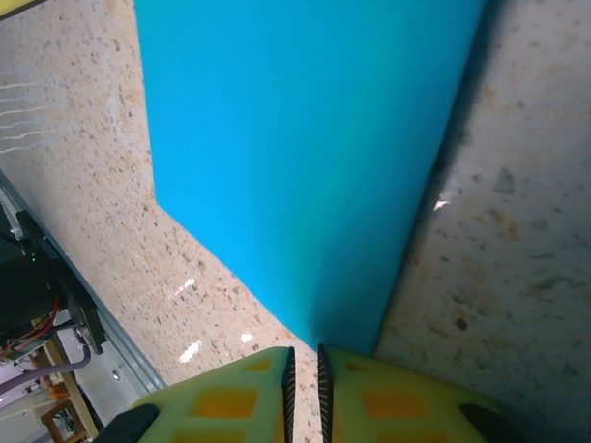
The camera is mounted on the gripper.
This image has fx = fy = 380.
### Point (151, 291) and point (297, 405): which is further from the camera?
Point (151, 291).

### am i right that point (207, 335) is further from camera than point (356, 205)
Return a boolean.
True

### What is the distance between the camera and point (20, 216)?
Approximately 42.2 centimetres.

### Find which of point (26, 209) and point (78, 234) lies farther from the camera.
Point (26, 209).

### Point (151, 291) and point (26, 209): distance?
Approximately 34.2 centimetres.

